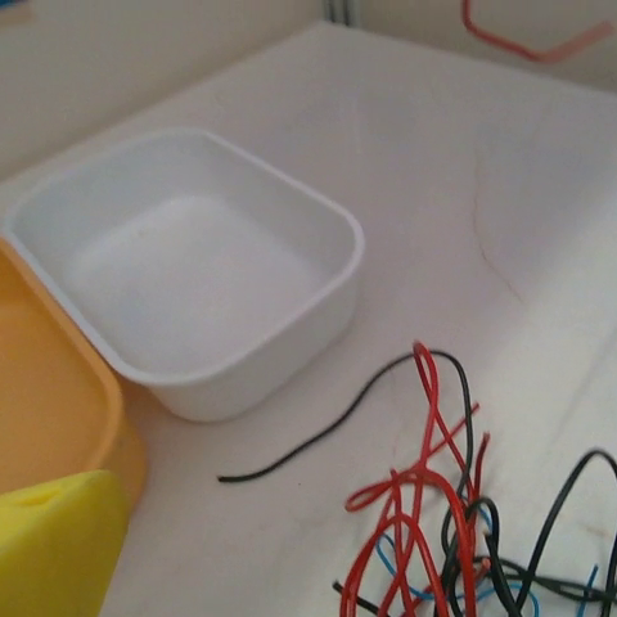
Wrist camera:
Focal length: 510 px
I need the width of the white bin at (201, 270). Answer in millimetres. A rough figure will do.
166
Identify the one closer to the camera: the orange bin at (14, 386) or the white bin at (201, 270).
orange bin
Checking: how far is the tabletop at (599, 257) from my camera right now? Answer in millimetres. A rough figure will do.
371
